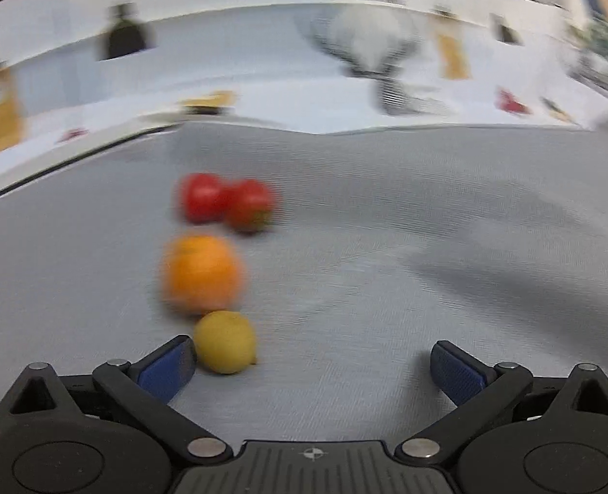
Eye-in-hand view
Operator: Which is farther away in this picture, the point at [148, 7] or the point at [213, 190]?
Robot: The point at [148, 7].
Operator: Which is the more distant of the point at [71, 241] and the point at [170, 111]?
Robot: The point at [170, 111].
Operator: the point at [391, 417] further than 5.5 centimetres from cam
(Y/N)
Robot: Y.
